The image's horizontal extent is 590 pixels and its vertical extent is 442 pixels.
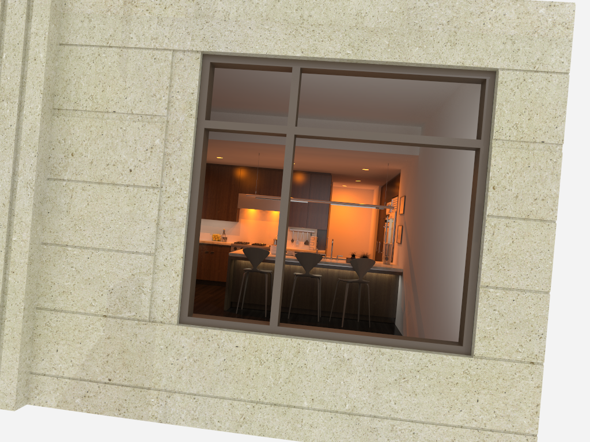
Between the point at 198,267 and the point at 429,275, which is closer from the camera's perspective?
the point at 429,275

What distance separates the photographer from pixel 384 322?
8.22 m

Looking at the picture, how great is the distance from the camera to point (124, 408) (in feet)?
13.5

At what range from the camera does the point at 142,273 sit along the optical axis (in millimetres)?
4105

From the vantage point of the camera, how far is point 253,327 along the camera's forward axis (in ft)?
13.4

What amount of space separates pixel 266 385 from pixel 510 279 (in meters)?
2.03

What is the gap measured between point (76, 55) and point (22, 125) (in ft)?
2.36

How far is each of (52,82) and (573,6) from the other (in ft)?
13.5

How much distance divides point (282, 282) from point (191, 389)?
1112 millimetres

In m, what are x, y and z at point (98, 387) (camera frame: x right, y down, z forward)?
(-1.59, 1.35, 4.14)

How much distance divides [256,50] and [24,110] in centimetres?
191

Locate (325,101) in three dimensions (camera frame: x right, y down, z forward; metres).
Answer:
(0.38, -1.47, 6.24)

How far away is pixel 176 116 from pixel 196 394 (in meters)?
2.23

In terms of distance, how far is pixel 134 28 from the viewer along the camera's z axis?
13.6 feet

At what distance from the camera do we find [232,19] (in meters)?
4.05

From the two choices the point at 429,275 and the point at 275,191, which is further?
the point at 275,191

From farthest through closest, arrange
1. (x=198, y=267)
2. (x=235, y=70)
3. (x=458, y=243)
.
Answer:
1. (x=198, y=267)
2. (x=235, y=70)
3. (x=458, y=243)

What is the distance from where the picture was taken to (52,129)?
4209 millimetres

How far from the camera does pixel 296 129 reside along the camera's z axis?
13.4ft

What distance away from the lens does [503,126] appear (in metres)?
3.85

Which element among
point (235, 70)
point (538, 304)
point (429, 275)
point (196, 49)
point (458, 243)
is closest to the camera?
point (538, 304)

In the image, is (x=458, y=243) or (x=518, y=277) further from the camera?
(x=458, y=243)

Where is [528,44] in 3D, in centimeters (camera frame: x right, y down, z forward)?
(175, -133, 384)
